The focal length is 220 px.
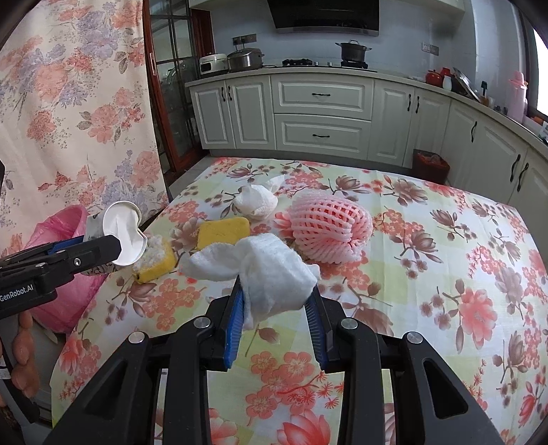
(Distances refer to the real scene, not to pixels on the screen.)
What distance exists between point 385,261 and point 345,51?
1.72m

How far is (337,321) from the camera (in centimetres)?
7.7

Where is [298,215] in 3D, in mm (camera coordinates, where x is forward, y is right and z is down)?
(250, 29, -8)

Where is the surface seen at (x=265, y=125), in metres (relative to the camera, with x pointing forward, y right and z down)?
(1.631, -0.069, -0.773)

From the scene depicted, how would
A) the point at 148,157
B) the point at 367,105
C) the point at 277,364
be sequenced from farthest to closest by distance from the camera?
the point at 367,105
the point at 148,157
the point at 277,364

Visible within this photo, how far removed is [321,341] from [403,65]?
215.6cm

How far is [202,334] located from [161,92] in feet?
6.52

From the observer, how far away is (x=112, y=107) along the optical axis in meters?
0.43

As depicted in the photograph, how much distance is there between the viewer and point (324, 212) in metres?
0.23

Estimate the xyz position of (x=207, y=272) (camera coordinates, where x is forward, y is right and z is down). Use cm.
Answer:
(11.8, -3.8, 2.8)

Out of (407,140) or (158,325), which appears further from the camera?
(407,140)

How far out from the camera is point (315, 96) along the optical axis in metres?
1.35

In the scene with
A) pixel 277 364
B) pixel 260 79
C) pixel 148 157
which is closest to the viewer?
pixel 277 364

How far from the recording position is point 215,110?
64.94 inches

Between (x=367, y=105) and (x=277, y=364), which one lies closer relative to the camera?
(x=277, y=364)

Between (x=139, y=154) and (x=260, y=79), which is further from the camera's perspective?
(x=260, y=79)

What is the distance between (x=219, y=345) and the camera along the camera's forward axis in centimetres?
6.7

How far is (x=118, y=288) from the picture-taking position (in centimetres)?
24.8

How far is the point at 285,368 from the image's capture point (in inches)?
6.68

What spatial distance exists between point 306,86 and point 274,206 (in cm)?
138.9

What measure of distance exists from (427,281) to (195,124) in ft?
7.68

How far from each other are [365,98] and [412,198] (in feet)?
4.14

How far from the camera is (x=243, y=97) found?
4.954ft
